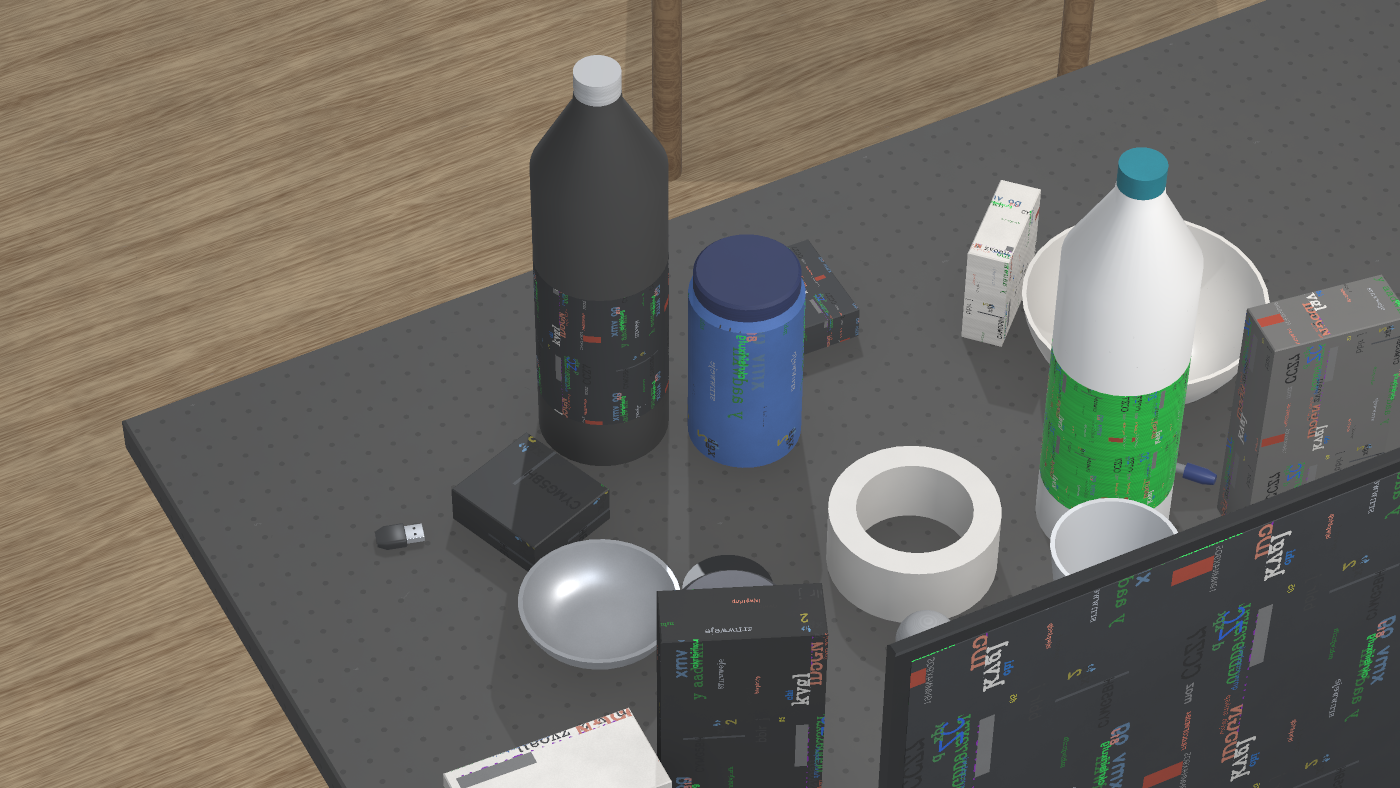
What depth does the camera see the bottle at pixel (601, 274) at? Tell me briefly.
Maybe 8 feet.

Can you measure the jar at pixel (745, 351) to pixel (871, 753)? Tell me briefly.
Approximately 1 foot.

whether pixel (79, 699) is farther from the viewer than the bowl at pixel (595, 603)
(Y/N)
Y

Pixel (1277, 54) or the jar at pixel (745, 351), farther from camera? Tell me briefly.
Pixel (1277, 54), by depth.

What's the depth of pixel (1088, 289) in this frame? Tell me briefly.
Looks like 8 feet.

